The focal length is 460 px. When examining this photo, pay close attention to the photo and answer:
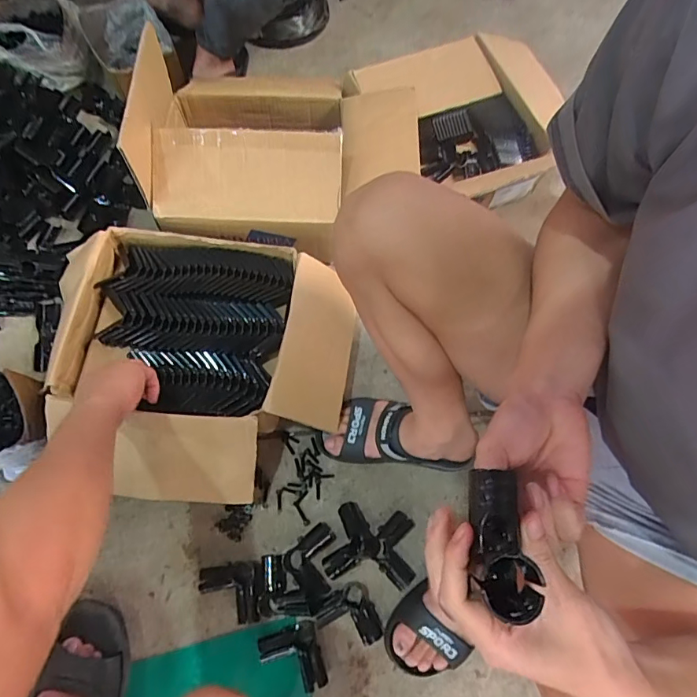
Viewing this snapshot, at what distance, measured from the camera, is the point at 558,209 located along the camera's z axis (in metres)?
0.456

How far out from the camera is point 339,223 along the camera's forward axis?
47.0 cm

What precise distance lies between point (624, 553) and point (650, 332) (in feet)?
0.970

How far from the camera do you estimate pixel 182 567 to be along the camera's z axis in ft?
2.313

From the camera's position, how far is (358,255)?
1.503ft

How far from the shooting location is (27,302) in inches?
32.11

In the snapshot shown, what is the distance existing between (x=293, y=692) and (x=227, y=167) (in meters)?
0.786

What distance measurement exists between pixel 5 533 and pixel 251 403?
1.163 ft

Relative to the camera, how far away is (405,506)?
2.441 ft

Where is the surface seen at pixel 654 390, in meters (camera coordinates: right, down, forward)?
(0.244, 0.034, 0.371)

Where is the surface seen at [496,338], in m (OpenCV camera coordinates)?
(0.159, -0.011, 0.502)

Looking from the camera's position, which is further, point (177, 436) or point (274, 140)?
point (274, 140)

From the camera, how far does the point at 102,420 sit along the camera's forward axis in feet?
1.693

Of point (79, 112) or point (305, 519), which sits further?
point (79, 112)

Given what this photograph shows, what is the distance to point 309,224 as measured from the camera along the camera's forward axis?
0.756m

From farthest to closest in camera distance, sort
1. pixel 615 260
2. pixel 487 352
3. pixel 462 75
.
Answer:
pixel 462 75 > pixel 487 352 > pixel 615 260

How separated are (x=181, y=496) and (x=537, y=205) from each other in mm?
867

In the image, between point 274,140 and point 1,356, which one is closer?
point 274,140

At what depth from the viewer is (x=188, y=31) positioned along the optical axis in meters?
1.065

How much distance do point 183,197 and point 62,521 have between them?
1.716 ft

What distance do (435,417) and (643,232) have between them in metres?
0.383

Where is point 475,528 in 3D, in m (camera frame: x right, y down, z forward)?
(0.081, 0.114, 0.296)

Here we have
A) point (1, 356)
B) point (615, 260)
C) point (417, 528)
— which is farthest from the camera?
point (1, 356)
